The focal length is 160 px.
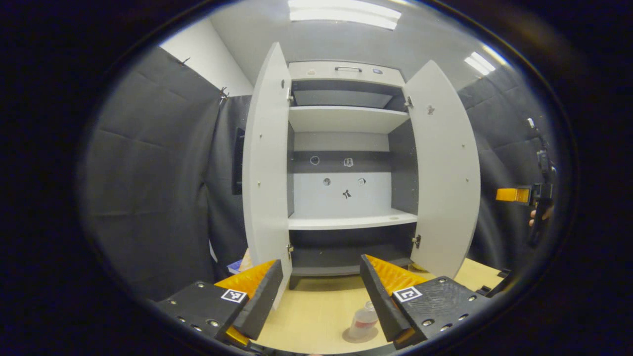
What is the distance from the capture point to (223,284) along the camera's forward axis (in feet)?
0.245

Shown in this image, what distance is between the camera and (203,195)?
0.896 metres

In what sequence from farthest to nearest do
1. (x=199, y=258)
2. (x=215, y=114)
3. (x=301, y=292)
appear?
1. (x=215, y=114)
2. (x=199, y=258)
3. (x=301, y=292)

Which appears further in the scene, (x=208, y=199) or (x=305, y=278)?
(x=208, y=199)

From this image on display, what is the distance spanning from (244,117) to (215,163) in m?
0.482

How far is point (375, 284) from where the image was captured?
82mm

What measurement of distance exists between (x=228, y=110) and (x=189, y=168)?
676 mm

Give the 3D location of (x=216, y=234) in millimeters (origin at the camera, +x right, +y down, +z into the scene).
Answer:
(-718, 444, 911)

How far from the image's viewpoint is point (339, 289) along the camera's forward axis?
274mm

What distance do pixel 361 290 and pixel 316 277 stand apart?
12.2cm

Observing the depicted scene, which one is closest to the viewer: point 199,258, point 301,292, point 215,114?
point 301,292

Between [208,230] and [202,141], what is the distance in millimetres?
740

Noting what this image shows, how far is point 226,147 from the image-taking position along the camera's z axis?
40.25 inches

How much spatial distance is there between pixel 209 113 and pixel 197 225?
972 mm

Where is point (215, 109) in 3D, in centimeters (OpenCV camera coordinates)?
(-86.3, -69.1, 103.0)

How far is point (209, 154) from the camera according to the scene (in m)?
0.985

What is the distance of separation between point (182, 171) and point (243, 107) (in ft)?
2.551

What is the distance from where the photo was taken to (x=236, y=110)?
3.600 feet

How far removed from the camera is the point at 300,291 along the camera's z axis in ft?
0.878

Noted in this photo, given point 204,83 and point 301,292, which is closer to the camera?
point 301,292

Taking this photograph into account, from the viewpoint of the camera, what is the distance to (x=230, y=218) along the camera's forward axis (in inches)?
37.62

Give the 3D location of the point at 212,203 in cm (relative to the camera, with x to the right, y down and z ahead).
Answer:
(-73.0, 19.3, 92.9)
